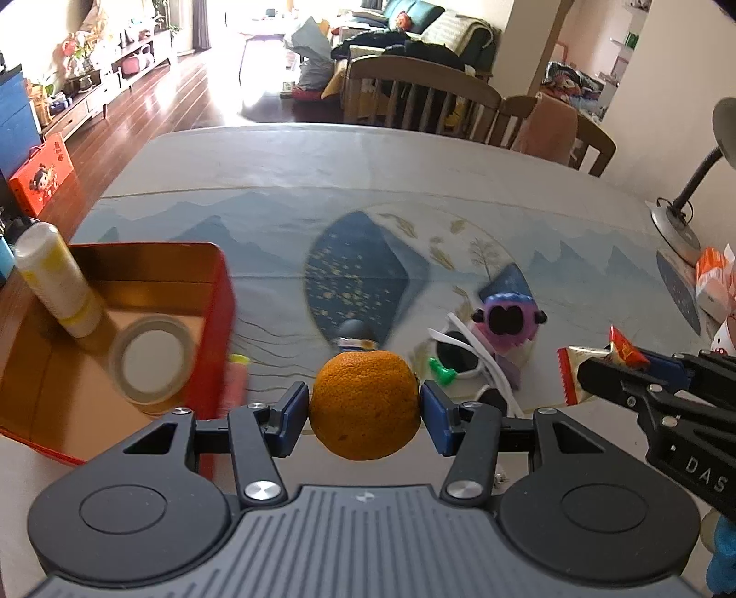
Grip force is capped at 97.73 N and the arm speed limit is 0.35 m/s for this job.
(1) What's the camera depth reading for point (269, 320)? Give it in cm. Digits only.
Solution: 29.4
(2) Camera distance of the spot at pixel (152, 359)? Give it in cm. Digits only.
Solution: 22.6
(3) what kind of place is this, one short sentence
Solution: It's a home interior with a dining table in front and a living area behind.
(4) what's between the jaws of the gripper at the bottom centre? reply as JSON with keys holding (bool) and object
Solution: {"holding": true, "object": "round orange fruit"}
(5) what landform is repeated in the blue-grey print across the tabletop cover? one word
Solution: mountains
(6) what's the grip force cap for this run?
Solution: 97.73 N
